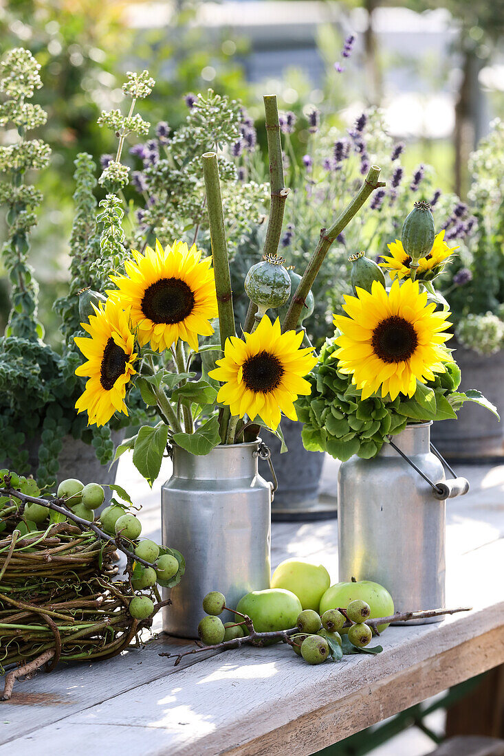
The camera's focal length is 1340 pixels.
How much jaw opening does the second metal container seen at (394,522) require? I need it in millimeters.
Approximately 115 millimeters.
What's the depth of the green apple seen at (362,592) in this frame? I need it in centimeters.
Approximately 140.4 centimeters.
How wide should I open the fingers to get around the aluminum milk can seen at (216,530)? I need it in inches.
Approximately 4.5 inches.
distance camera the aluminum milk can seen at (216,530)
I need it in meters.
Approximately 1.396 meters.
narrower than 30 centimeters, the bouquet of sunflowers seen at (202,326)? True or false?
True.
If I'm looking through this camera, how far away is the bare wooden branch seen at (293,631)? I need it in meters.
Approximately 1.385 meters.
